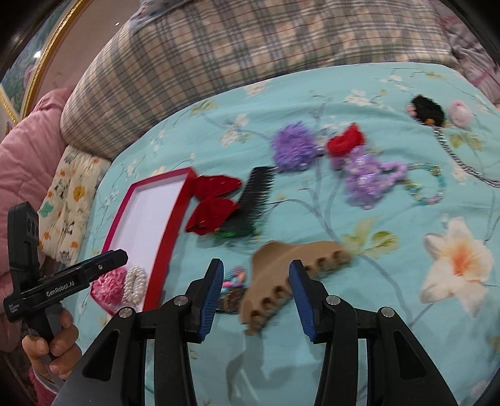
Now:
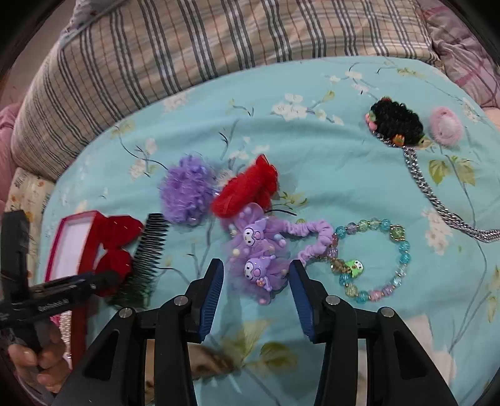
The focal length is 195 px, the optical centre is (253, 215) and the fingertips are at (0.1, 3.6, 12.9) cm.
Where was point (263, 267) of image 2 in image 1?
[371, 180]
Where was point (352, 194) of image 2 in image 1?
[408, 149]
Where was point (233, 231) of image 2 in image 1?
[348, 162]
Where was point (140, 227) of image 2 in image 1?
[238, 181]
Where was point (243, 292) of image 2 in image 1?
[355, 200]
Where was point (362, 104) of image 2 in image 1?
[404, 99]
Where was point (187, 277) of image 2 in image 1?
[307, 202]
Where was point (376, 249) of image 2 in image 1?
[425, 178]
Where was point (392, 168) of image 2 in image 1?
[427, 138]
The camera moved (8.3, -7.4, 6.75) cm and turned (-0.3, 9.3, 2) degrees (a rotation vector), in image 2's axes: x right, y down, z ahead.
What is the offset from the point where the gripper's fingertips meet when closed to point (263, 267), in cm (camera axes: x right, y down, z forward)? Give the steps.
Match in image 1: (371, 180)
Lens distortion: too large to triangulate
Depth ≈ 11.9 cm
Right of the camera ≈ 0.7 cm
Down from the camera ≈ 3.3 cm
From the fingertips = (right, down, depth) - fingertips = (0.7, 3.3, 11.9) - (0.1, 3.6, 12.9) = (0.6, -0.3, -1.0) cm
Between the fingers? yes
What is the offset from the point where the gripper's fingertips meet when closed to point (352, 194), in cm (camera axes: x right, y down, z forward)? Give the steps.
Match in image 1: (408, 149)
Lens distortion: too large to triangulate
Depth ≈ 13.9 cm
Right of the camera ≈ 7.8 cm
Down from the camera ≈ -1.7 cm
From the fingertips = (right, down, depth) - fingertips = (7.8, -1.7, 13.9) - (0.1, 3.6, 12.9) = (7.7, -5.3, 1.0) cm
Between the fingers? no
